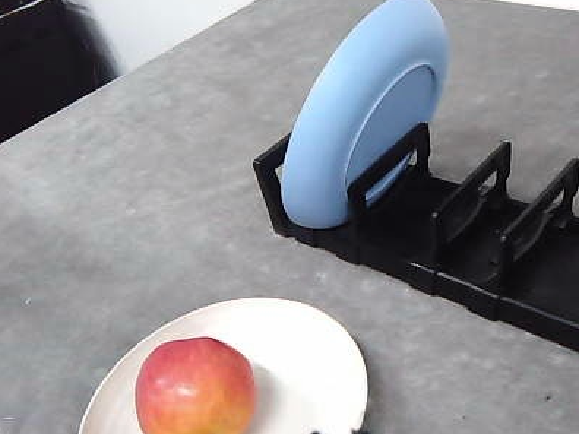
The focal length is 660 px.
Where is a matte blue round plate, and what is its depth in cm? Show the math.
Pixel: (380, 84)
Edge pixels: (284, 204), (439, 16)
Apparent span = sqrt((439 - 284)**2 + (204 - 16)**2) = 244 px
True span ~ 18.1 cm
Distance = focal length * true span / apparent span = 660 * 18.1 / 244 = 49.0 cm
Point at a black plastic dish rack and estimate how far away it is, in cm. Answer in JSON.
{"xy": [553, 273], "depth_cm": 49.9}
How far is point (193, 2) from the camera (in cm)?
134.5
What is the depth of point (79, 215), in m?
0.700
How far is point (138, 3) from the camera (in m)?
1.492
